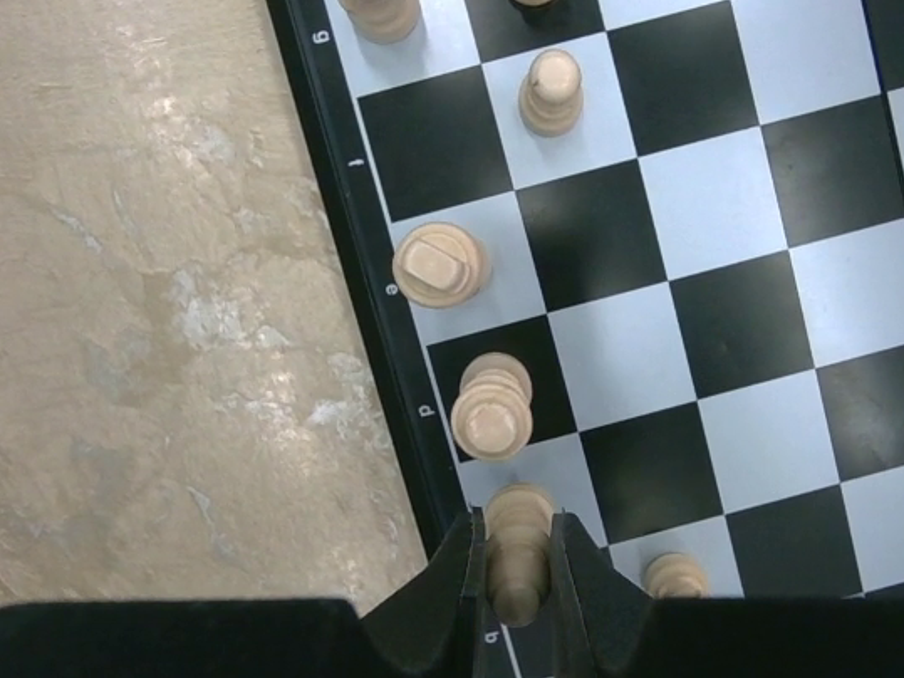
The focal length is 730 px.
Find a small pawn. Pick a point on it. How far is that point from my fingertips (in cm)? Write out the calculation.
Where the fingertips would meet: at (521, 521), depth ≈ 14.6 cm
Small pawn: at (492, 423), depth ≈ 13.9 cm
Ahead = object depth − fingertip depth = 13.9 − 14.6 = -0.7 cm
Right of the fingertips ≈ -0.5 cm
Down from the fingertips ≈ -2.0 cm
Distance = √(ahead² + right² + down²) = √((-0.7)² + (-0.5)² + (-2.0)²) = 2.2 cm
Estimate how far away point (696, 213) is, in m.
0.183
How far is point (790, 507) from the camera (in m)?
0.192
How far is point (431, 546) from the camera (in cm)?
19.0
